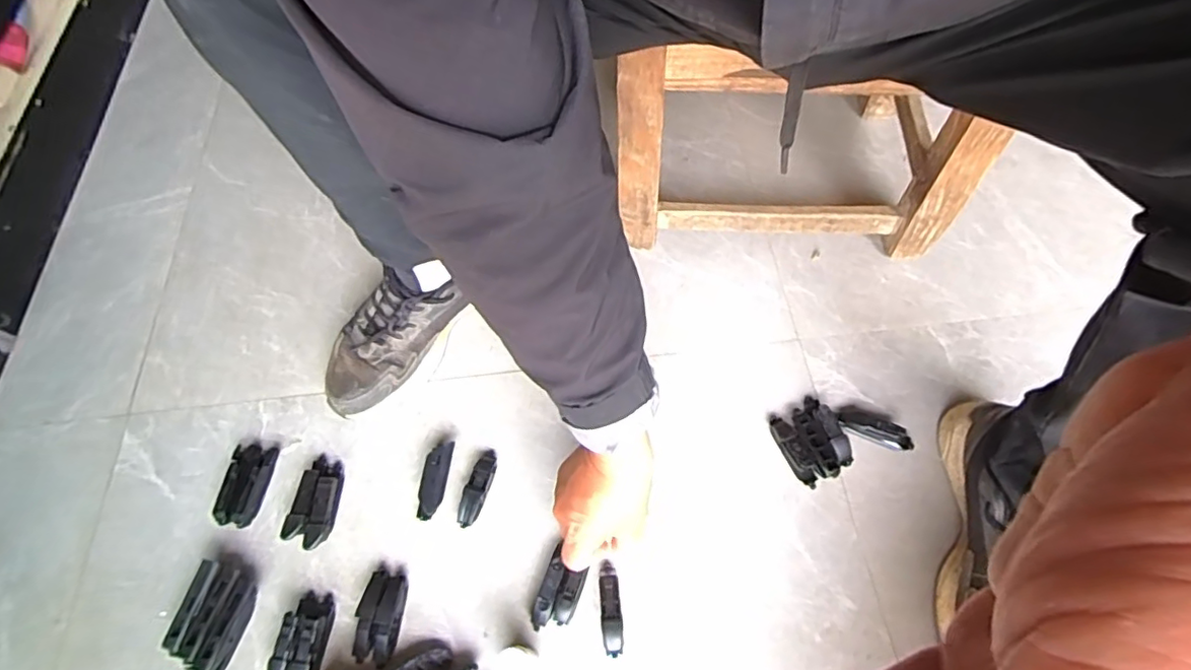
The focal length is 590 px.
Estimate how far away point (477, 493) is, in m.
0.620
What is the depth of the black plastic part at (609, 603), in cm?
56.3
